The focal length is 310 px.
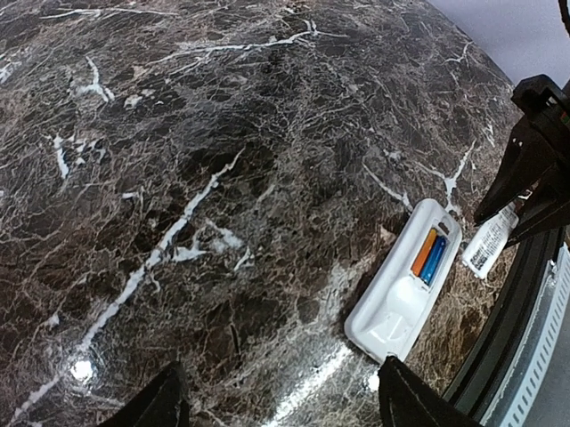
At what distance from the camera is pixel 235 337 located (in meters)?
0.17

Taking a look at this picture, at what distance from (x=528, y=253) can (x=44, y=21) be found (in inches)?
23.79

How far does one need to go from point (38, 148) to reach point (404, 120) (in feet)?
1.07

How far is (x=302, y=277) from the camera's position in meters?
0.19

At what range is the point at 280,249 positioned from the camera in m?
0.20

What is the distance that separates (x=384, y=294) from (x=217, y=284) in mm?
104

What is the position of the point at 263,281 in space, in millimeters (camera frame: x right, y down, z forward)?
(-9, 41, 185)

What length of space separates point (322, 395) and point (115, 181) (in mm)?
193

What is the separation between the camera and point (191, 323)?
16.5 cm

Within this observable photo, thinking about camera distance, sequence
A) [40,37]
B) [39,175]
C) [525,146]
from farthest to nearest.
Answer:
1. [40,37]
2. [39,175]
3. [525,146]

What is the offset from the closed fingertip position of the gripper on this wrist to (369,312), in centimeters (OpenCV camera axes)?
(5.4, 0.6, 8.4)

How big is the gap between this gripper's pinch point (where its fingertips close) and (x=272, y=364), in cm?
8.3

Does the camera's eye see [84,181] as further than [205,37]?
No

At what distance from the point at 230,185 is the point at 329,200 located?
7.2 cm

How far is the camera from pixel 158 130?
206 millimetres

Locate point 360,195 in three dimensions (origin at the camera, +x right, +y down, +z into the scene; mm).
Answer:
(63, -15, 228)

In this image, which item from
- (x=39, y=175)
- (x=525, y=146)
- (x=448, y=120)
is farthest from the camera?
(x=448, y=120)

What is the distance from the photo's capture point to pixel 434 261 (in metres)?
0.20

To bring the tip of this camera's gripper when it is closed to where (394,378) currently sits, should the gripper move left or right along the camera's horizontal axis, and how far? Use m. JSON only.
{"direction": "right", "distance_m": 0.032}

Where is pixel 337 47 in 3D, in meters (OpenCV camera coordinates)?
(0.066, -0.184, 0.298)

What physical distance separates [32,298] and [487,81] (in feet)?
2.04

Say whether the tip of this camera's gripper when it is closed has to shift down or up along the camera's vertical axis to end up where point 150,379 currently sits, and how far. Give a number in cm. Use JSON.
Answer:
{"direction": "down", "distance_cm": 4.0}

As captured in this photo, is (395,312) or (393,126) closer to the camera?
(395,312)

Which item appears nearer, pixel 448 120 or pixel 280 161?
pixel 280 161

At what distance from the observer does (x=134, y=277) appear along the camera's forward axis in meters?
0.17

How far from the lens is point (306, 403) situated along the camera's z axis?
0.16 meters

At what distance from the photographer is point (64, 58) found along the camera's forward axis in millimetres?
210
